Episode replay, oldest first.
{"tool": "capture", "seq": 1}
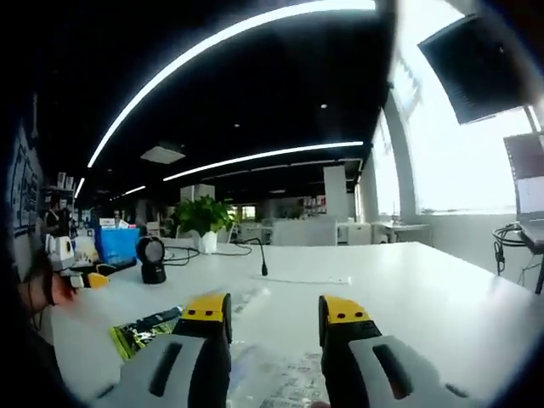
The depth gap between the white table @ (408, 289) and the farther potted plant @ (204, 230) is 0.573 m.
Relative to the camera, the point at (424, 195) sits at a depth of 1.505 m.
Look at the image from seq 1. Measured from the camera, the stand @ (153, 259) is 0.399 m away.
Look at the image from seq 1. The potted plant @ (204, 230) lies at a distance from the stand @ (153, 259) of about 0.490 m.
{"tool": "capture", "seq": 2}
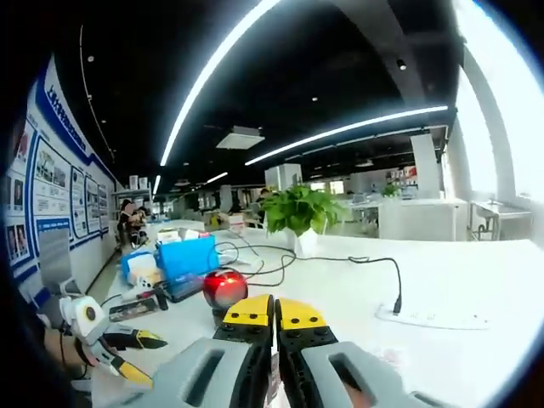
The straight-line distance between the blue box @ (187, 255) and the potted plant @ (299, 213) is 0.464 m.
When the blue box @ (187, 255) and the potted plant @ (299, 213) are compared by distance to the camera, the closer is the blue box.
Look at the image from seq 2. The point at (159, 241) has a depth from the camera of 0.498 m.
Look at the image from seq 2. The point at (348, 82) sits 2.188 m from the camera.
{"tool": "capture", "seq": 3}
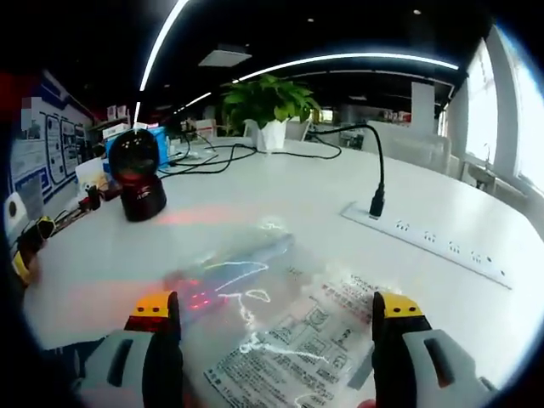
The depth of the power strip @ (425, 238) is 0.171 m.
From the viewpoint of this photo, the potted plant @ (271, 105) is 0.536 m away.
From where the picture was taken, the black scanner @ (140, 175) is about 0.195 m away.
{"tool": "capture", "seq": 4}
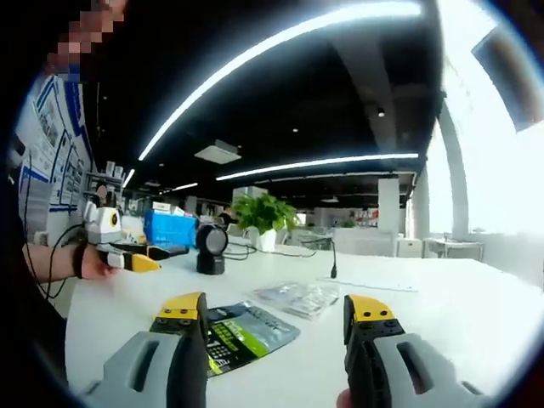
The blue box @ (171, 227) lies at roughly 0.646 m from the camera.
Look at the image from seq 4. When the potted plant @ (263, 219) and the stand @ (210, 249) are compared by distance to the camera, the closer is the stand.
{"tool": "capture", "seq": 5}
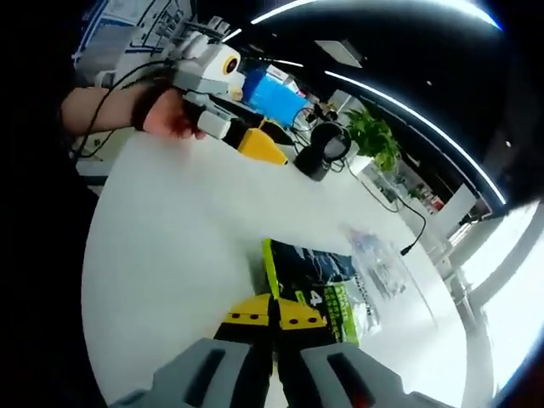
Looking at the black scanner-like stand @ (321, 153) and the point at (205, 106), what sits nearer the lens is the point at (205, 106).
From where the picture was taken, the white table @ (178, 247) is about 0.126 m away.
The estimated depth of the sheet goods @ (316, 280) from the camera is 0.170 m.
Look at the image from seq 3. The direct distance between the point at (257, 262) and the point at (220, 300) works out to 0.048 m.
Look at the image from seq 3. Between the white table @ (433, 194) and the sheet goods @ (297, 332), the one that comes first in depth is the sheet goods.
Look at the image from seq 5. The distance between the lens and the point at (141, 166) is 0.150 m.
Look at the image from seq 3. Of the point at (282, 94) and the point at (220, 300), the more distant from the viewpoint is the point at (282, 94).
